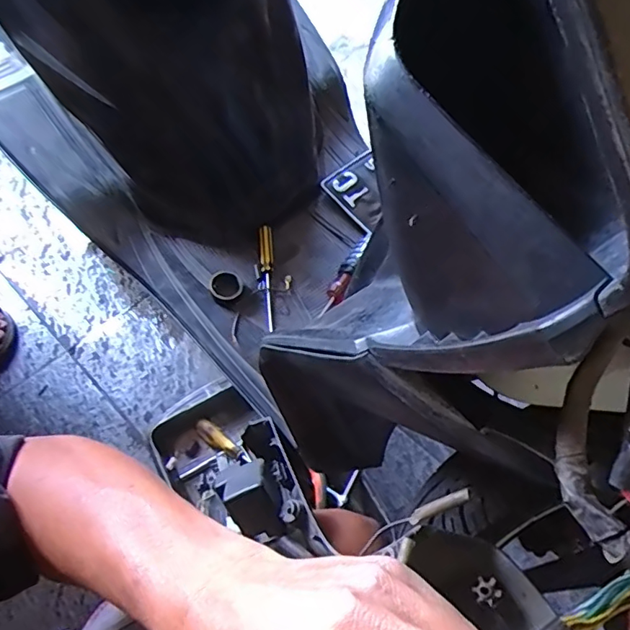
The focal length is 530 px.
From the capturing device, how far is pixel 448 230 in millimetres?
187

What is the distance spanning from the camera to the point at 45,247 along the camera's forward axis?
41.53 inches

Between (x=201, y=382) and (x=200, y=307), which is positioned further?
(x=201, y=382)

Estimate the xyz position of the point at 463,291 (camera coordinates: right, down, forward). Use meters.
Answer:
(0.055, -0.009, 0.197)

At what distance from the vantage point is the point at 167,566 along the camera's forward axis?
24.7 cm

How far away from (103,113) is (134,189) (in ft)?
0.336

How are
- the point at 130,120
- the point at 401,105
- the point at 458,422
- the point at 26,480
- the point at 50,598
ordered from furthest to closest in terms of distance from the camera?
the point at 50,598, the point at 130,120, the point at 26,480, the point at 458,422, the point at 401,105

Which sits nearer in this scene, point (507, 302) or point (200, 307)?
point (507, 302)

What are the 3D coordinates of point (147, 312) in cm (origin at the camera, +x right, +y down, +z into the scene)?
(-30.4, -0.5, 96.0)

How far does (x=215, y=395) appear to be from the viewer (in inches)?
32.19

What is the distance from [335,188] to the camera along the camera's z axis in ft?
2.320

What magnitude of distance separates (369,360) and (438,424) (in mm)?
48

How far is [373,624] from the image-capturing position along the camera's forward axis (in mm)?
169

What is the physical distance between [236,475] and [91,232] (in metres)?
0.410

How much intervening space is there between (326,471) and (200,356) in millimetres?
407

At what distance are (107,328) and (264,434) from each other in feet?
2.092

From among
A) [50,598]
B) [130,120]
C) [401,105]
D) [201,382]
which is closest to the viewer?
[401,105]

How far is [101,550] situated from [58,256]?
89.6 centimetres

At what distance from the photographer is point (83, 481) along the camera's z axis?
30.6cm

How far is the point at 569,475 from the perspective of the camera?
19.5 centimetres

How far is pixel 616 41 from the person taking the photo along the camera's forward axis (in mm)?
116

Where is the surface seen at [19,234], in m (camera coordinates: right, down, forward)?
(-0.605, -0.164, 1.083)

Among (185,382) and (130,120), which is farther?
(185,382)
